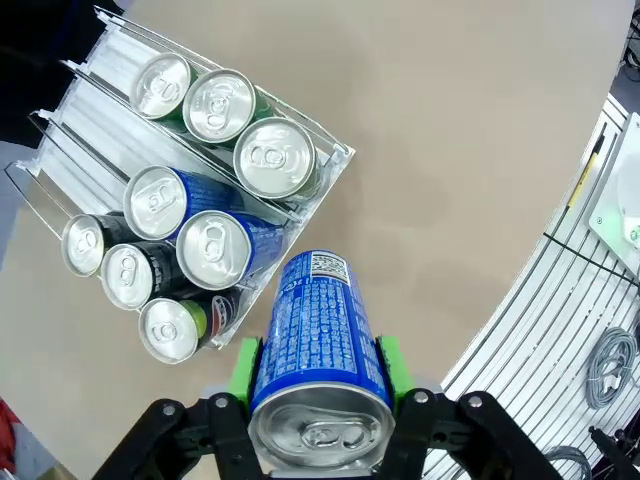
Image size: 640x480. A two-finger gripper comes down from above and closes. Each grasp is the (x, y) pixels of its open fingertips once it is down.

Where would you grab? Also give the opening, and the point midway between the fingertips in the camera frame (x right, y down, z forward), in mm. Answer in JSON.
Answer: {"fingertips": [[203, 158], [259, 75]], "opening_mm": 74, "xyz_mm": [-67, -93, 248]}

